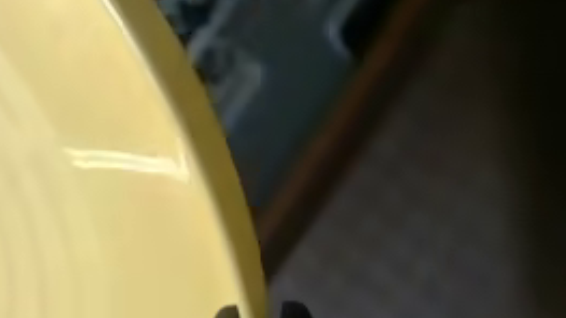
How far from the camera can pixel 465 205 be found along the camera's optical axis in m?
0.339

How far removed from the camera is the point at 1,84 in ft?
0.388

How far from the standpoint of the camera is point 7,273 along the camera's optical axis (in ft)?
0.440

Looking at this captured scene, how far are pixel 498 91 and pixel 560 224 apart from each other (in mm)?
72

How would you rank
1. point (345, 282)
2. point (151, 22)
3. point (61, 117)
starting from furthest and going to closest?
point (345, 282)
point (61, 117)
point (151, 22)

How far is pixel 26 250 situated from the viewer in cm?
13.0

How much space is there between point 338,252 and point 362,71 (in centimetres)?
10.1

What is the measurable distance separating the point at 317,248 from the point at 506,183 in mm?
104

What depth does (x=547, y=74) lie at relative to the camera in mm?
335

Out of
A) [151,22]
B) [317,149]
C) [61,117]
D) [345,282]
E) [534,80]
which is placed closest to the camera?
[151,22]

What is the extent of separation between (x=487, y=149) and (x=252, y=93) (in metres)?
0.120

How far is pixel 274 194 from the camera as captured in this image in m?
0.402

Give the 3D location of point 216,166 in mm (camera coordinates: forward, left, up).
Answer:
(96, 9, -1)

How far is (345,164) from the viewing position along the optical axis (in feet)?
1.254

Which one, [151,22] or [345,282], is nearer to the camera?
[151,22]

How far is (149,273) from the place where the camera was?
11.5cm

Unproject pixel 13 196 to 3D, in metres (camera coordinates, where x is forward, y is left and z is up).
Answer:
(0.127, 0.049, -0.007)

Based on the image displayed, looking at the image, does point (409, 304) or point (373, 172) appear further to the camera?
point (373, 172)

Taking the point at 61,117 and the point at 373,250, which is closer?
the point at 61,117

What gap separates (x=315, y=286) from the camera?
37.2cm

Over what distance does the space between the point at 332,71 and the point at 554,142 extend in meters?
0.125

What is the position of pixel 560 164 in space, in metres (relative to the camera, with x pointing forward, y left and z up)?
(0.320, -0.125, -0.002)

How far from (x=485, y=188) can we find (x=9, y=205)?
255 mm
